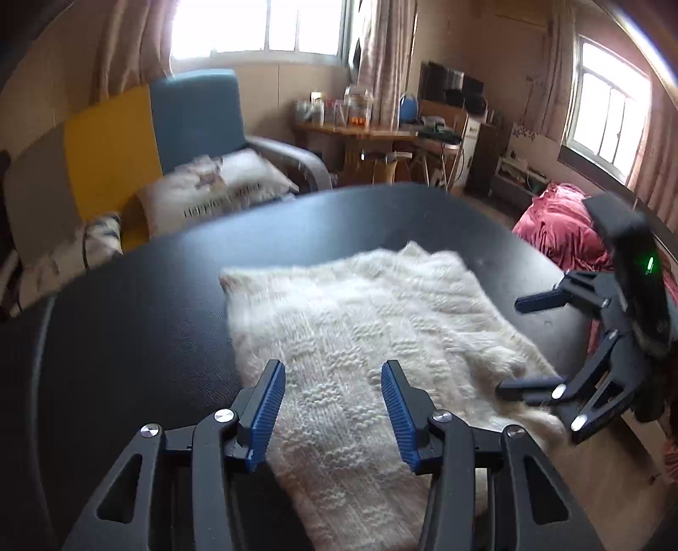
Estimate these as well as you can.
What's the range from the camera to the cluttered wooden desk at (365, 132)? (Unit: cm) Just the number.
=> 103.3
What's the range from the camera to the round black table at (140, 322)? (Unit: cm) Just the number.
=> 24.0
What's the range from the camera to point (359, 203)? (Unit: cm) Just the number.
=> 46.7
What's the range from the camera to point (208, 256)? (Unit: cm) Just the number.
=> 33.1
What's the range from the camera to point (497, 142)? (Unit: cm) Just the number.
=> 192.9
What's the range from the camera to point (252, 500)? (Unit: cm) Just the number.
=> 13.6
